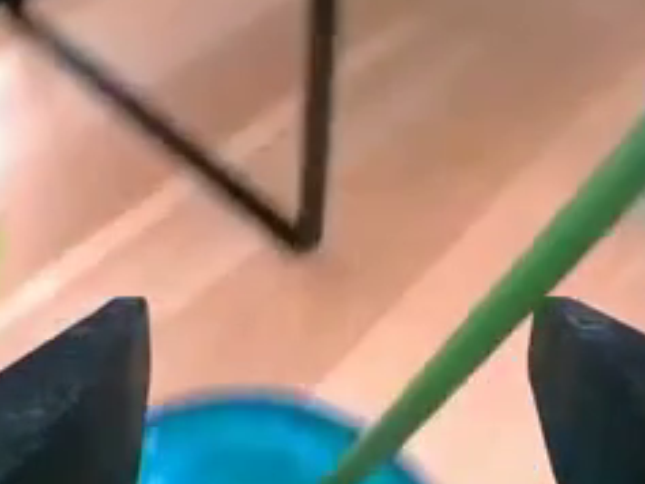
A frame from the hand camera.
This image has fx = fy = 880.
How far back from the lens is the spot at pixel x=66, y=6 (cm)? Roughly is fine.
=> 40 centimeters
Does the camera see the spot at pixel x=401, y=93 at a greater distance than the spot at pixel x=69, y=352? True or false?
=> True
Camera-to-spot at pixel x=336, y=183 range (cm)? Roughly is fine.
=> 32 centimeters
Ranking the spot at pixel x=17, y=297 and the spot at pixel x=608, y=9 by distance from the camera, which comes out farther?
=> The spot at pixel x=608, y=9
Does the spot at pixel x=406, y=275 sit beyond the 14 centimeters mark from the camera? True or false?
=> True
